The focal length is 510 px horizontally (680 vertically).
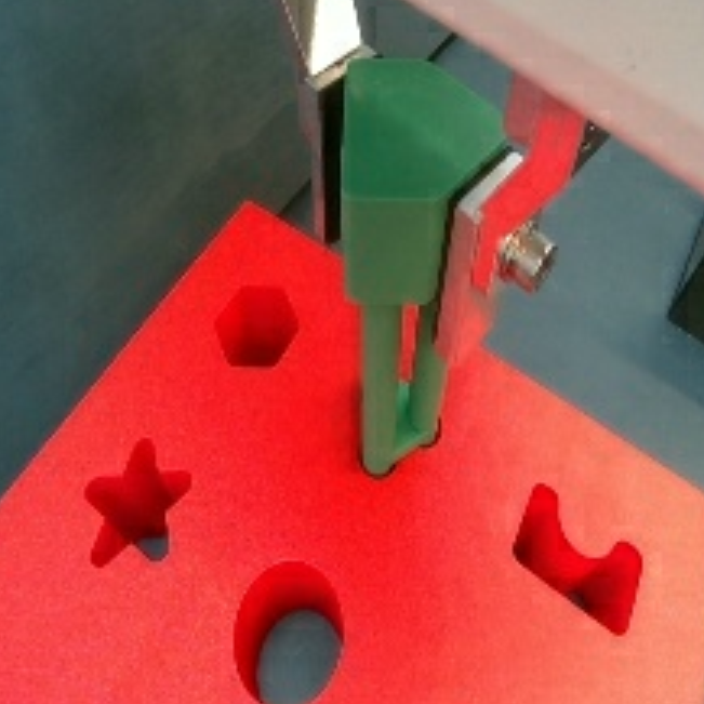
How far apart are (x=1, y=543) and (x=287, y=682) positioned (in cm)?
11.0

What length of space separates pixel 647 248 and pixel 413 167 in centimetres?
26.0

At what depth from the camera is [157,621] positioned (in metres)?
0.165

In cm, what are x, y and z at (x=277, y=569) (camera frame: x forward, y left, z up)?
(17.7, 2.6, -5.7)

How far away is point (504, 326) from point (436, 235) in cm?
18.2

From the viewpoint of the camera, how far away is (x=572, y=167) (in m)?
0.097

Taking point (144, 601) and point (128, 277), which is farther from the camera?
point (128, 277)

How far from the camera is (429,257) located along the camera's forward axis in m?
0.116

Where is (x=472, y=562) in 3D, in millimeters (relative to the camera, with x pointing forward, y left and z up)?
(174, -42, -55)

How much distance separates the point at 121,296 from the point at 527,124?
0.222m

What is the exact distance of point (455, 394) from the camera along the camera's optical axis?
20.3 centimetres

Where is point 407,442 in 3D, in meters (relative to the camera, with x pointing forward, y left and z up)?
(0.180, -0.020, -0.024)

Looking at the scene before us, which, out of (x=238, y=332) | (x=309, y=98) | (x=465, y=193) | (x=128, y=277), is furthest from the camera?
(x=128, y=277)

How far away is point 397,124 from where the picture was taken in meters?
0.120

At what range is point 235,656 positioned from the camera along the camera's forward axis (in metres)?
0.163

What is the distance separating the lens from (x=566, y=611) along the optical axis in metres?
0.166

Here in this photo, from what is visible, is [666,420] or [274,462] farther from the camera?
[666,420]

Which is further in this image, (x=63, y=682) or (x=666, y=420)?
(x=666, y=420)

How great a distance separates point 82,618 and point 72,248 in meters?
0.139

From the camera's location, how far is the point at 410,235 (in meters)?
0.113

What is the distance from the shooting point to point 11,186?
0.762ft

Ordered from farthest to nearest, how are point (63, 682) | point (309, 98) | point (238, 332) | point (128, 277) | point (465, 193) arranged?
point (128, 277) > point (238, 332) > point (63, 682) > point (309, 98) > point (465, 193)

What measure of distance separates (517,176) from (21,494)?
18.6 centimetres
